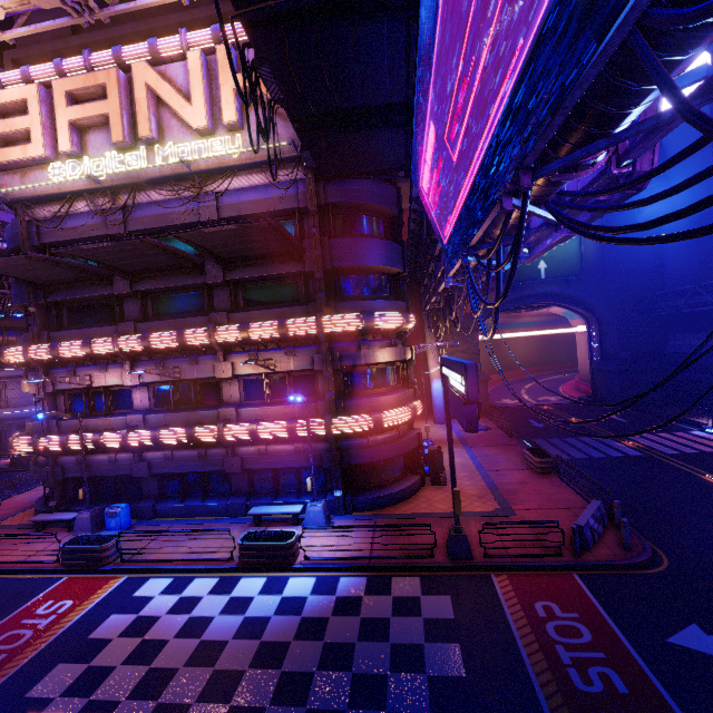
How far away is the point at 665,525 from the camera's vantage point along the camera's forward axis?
46.1ft

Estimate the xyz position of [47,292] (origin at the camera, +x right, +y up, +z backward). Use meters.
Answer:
(-16.06, 3.33, -18.52)

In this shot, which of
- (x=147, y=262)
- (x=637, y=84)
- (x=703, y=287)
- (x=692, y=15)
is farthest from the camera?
(x=703, y=287)

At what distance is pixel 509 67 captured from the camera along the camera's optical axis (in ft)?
17.6

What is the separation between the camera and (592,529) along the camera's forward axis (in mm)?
12969

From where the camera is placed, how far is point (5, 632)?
11.3 metres

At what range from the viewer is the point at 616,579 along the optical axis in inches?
443

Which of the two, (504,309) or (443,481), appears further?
(504,309)

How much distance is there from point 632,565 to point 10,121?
31.4m

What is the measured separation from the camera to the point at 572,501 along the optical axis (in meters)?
16.2

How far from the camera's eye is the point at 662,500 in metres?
16.0

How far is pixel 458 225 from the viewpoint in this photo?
11.3 metres

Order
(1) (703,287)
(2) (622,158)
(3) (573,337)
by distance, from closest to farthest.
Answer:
(2) (622,158) < (1) (703,287) < (3) (573,337)

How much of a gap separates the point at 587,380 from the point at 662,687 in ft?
138

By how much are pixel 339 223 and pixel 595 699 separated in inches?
714

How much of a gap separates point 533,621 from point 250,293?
16.9 metres

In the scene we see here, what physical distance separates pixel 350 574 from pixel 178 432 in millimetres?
10282

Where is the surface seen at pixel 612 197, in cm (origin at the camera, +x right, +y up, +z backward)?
(578, 359, -806)

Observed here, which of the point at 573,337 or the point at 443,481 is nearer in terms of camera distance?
the point at 443,481

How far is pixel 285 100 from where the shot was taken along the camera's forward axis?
36.3 ft

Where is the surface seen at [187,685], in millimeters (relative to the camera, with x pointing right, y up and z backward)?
(-4198, -8188, -8867)

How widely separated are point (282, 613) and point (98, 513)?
12421 mm

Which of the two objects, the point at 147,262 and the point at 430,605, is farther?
the point at 147,262
